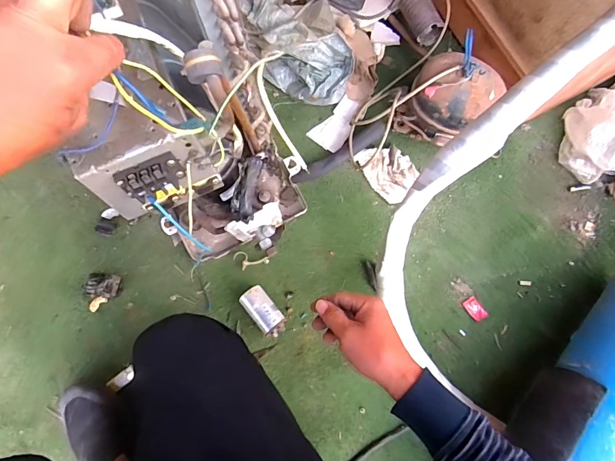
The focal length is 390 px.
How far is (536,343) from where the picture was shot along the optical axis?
759 mm

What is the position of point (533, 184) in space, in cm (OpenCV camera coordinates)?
(50.8, -10.3, 84.6)

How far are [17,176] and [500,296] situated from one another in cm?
104.4

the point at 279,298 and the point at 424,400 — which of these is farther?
the point at 279,298

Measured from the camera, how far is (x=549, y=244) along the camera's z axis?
815 millimetres

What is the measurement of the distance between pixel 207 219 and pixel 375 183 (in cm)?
36.2

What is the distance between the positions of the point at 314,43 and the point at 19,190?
691 millimetres

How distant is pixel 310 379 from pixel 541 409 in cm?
39.3

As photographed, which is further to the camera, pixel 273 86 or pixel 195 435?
pixel 273 86

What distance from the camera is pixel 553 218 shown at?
0.84m

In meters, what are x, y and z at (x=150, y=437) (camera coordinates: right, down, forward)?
(-0.194, 0.256, 0.485)

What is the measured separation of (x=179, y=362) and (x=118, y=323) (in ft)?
1.01

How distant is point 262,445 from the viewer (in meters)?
0.47

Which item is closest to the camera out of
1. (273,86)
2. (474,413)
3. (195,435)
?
(474,413)

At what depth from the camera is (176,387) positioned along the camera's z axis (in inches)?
20.19

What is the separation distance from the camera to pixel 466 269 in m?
0.82

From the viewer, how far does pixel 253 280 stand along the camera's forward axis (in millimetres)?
804

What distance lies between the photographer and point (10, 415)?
736mm

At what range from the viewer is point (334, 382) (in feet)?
2.43

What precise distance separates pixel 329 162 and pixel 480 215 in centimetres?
34.9

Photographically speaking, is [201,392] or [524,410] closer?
[201,392]

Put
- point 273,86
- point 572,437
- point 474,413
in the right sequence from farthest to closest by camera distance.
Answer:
point 273,86 → point 572,437 → point 474,413

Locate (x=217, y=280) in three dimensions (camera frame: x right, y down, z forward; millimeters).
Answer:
(-185, 103, 801)
